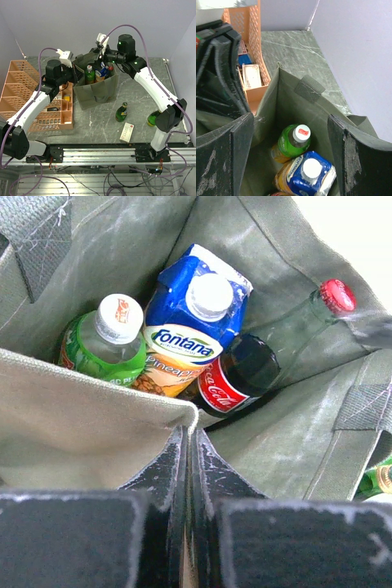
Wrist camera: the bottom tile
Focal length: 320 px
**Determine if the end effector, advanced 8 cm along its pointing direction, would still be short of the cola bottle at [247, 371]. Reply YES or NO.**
YES

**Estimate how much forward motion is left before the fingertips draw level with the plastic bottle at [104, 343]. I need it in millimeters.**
85 mm

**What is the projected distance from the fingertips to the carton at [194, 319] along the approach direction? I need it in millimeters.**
111 mm

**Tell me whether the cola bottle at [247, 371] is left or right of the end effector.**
right

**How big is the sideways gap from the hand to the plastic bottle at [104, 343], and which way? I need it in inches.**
left: 2.5 in

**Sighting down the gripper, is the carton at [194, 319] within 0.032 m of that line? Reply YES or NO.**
YES

